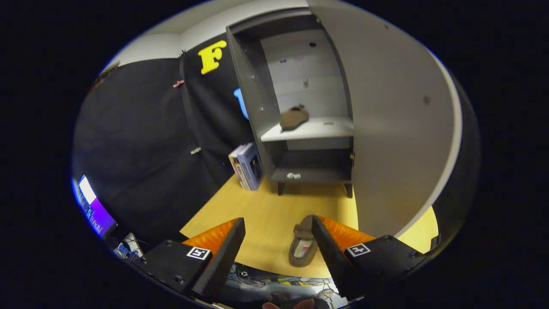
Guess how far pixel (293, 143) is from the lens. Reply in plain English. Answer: About 82.7 centimetres.
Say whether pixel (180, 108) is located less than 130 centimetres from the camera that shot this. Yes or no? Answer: Yes.
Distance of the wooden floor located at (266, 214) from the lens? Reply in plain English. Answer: Somewhere near 58.1 centimetres.
